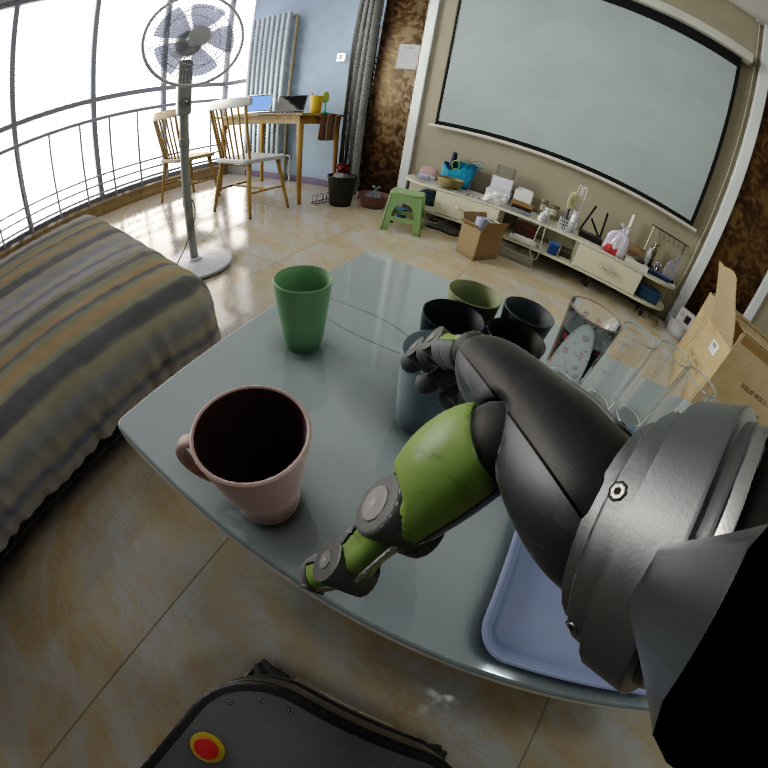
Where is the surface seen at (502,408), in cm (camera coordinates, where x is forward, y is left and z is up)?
(8.8, -3.2, -0.7)

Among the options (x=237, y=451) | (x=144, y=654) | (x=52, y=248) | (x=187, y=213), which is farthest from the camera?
(x=187, y=213)

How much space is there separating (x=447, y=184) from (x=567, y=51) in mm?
1350

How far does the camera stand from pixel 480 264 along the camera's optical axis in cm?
191.0

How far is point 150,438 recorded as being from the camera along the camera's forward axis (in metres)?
0.304

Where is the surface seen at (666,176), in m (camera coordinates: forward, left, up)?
(1.374, -1.848, 1.358)

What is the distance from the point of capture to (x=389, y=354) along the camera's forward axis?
0.455m

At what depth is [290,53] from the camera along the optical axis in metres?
2.082

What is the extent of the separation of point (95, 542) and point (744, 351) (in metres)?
2.490

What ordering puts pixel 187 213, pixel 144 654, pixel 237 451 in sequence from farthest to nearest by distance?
pixel 187 213 > pixel 144 654 > pixel 237 451

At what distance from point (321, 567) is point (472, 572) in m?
0.208

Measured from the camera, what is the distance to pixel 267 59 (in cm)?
210.1

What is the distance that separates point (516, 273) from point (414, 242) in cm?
66.6

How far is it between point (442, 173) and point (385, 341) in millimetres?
2243

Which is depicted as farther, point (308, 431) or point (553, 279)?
point (553, 279)

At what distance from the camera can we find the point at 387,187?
2488mm

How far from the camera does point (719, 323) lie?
3.671 ft

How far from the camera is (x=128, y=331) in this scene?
0.617 metres

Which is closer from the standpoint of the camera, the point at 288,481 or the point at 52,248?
the point at 288,481

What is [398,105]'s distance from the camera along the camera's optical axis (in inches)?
78.56

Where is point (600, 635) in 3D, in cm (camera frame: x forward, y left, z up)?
(3.7, -3.6, -4.1)

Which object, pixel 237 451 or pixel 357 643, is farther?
pixel 357 643

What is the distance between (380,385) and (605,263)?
209.6 centimetres
